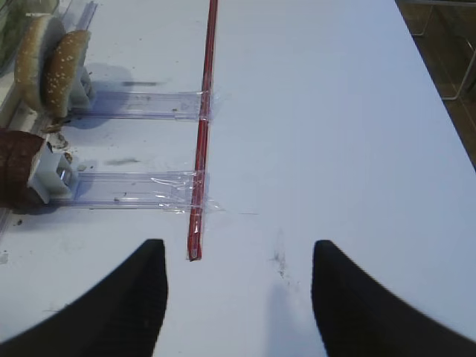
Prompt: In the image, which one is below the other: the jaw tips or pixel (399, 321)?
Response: In the image, pixel (399, 321) is below the jaw tips.

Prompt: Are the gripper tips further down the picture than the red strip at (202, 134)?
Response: Yes.

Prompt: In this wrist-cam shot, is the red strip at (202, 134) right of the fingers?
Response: No.

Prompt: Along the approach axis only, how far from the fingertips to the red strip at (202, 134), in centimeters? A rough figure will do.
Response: 24 cm from the fingertips.

